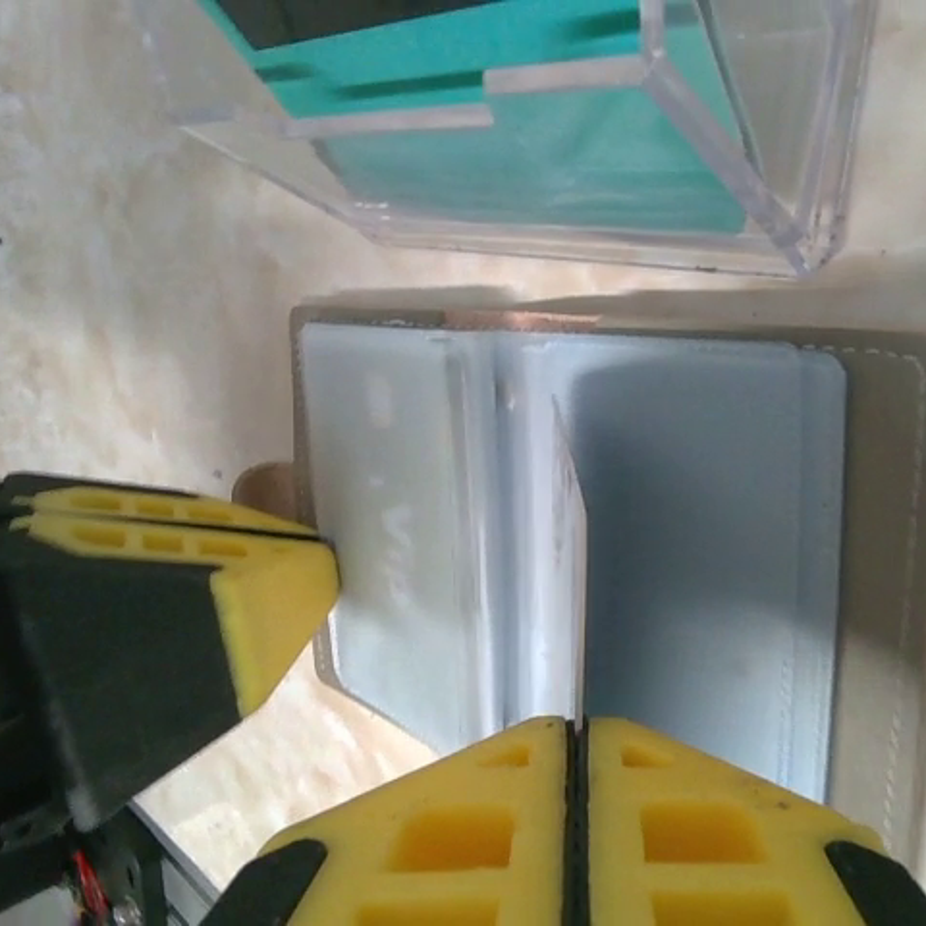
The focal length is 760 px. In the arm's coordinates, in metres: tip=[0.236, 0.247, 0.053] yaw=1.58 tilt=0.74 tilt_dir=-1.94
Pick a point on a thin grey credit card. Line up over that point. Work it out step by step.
Thin grey credit card: at (571, 562)
Spot straight below the gripper: (731, 656)
Offset right in the image ≈ -0.028 m
Offset up in the image ≈ 0.011 m
Image right, in the arm's axes = (cos(yaw), sin(yaw)) = (cos(1.58), sin(1.58)) = (-0.009, 1.000)
Image up, in the arm's axes = (-sin(yaw), cos(yaw)) = (-1.000, -0.009)
Move = offset right · image right + offset up · image up = -0.028 · (-0.009, 1.000) + 0.011 · (-1.000, -0.009) = (-0.011, -0.028) m
Target = tip + move = (0.236, 0.247) + (-0.011, -0.028) = (0.225, 0.219) m
Length of the move = √((-0.011)² + (-0.028)²) = 0.030 m
Already lined up (within 0.02 m)? 0.030 ≥ 0.02, so no
